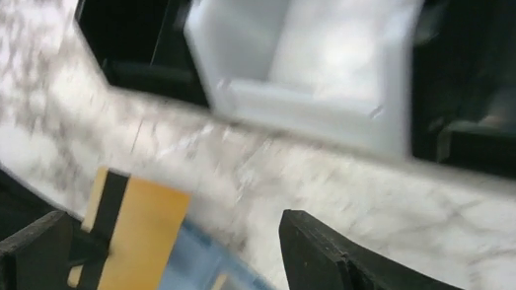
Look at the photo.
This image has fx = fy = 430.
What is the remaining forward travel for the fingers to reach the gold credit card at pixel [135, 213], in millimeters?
approximately 53 mm

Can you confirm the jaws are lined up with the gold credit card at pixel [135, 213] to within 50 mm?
no

